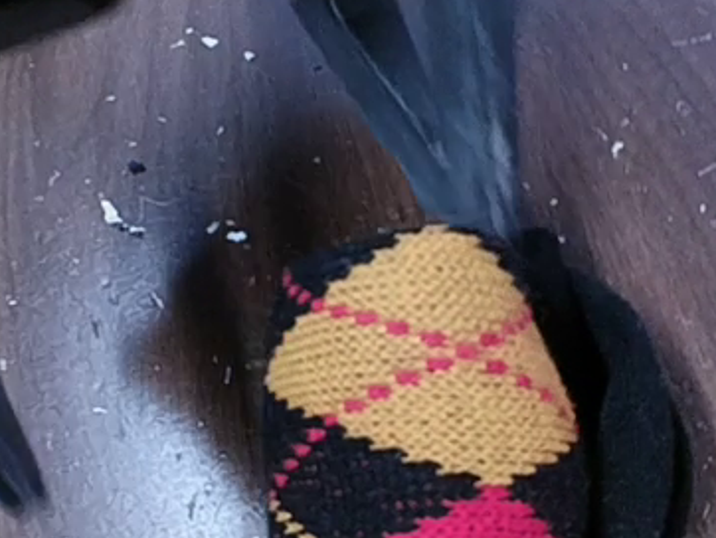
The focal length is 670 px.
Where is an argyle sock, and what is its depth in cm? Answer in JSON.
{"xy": [426, 459], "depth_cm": 7.5}
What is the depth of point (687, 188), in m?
0.144
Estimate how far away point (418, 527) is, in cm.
7.3
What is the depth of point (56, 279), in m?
0.156
